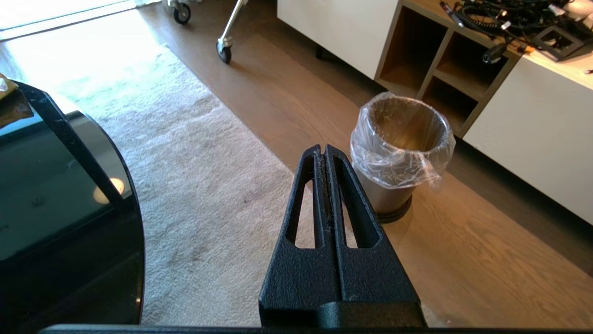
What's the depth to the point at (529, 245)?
Roughly 89.1 centimeters.
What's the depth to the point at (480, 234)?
Roughly 90.3 centimeters.
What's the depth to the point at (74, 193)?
Roughly 39.1 centimeters.
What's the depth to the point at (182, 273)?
Roughly 77.9 centimeters.
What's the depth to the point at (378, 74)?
Roughly 112.2 centimeters.
